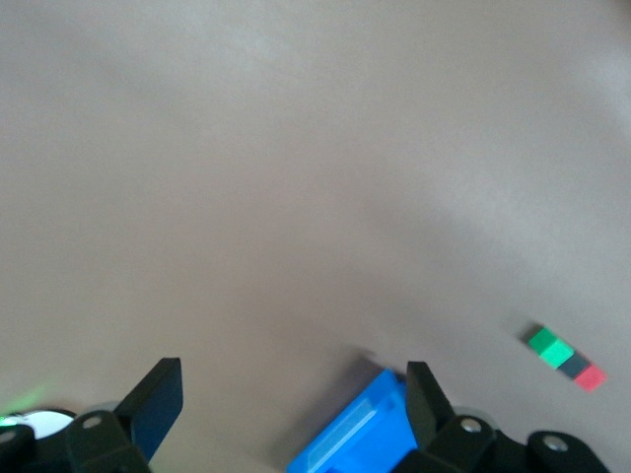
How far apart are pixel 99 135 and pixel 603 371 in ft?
2.621

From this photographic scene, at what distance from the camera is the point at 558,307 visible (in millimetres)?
551

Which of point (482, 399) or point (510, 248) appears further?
point (482, 399)

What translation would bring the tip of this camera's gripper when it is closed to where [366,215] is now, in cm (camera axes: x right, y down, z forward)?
(7.5, -9.6, 35.1)

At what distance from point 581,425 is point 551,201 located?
0.375m

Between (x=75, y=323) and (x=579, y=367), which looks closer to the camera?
(x=579, y=367)

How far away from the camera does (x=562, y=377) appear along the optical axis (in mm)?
583

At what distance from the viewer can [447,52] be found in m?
0.456

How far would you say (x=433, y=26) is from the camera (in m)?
0.444

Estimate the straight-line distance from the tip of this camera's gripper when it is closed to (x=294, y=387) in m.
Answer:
0.469

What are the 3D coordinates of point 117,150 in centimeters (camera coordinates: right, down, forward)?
(-26.4, -11.9, 49.8)

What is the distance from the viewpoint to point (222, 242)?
533 mm

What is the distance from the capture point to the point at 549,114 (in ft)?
1.542

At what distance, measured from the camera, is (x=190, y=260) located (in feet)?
1.779

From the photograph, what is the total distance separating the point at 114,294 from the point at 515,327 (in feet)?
1.955

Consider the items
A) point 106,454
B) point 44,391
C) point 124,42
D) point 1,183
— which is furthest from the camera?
point 44,391

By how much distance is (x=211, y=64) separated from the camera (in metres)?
0.465

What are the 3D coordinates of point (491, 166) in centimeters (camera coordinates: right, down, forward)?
(22.6, -9.8, 49.8)

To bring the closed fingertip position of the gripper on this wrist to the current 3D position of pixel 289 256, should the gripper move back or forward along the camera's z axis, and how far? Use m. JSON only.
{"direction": "forward", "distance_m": 0.372}

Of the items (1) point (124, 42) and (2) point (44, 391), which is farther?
(2) point (44, 391)

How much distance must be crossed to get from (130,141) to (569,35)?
0.555 m

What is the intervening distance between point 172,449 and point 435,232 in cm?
56.9

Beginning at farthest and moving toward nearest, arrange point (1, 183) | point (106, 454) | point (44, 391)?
point (44, 391), point (1, 183), point (106, 454)

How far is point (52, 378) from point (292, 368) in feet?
1.292

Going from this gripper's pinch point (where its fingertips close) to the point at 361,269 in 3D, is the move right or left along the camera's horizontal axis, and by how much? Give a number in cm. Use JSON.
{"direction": "right", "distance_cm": 7.0}

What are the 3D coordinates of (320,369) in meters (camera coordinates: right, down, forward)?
(0.004, 0.198, 0.589)

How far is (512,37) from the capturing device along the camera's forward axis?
44.8cm
